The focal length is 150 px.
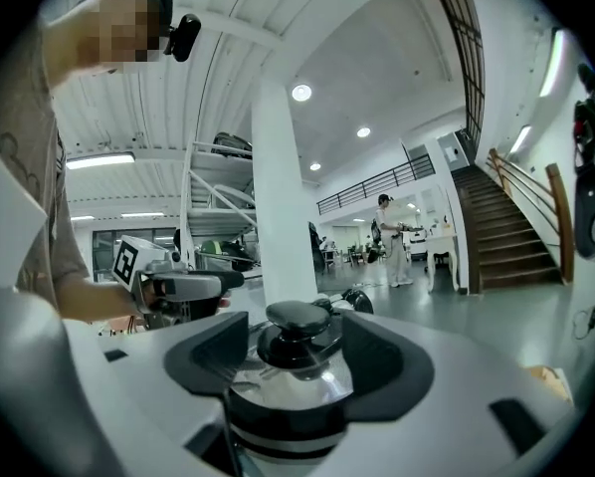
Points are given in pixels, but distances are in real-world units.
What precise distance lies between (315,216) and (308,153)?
303.4cm

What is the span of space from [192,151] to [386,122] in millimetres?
6692

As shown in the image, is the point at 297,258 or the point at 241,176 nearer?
the point at 297,258

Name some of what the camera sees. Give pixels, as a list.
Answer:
- lid (293, 378)

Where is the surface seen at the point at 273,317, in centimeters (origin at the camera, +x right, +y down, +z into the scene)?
(-2.9, 9.7, 17.0)

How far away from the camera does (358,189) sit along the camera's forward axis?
631.6 cm

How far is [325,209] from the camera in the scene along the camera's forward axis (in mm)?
7589

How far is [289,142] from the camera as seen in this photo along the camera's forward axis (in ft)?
3.102

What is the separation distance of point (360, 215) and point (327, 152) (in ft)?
10.792

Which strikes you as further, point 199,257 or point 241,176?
point 241,176

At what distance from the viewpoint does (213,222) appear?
1.113 metres

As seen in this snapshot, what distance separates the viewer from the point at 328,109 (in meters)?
3.895

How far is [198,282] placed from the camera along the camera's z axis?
148mm

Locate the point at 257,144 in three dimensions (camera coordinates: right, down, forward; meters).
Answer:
(-0.280, -0.660, 0.931)

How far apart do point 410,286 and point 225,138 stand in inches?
125.44

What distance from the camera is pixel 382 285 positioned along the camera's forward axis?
2.606 meters

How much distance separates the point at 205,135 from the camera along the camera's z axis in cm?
169.6

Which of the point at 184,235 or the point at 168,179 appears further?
the point at 168,179
